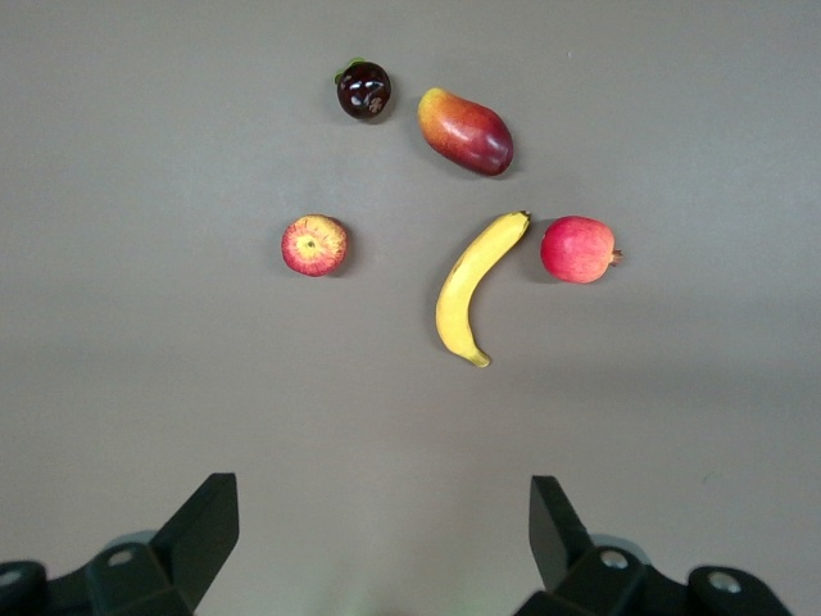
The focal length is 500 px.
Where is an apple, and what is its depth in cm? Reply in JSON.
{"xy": [314, 240], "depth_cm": 55.7}
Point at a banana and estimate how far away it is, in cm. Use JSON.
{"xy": [503, 234], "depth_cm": 56.3}
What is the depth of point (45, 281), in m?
0.66
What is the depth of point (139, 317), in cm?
65.7
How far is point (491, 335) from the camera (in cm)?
61.9
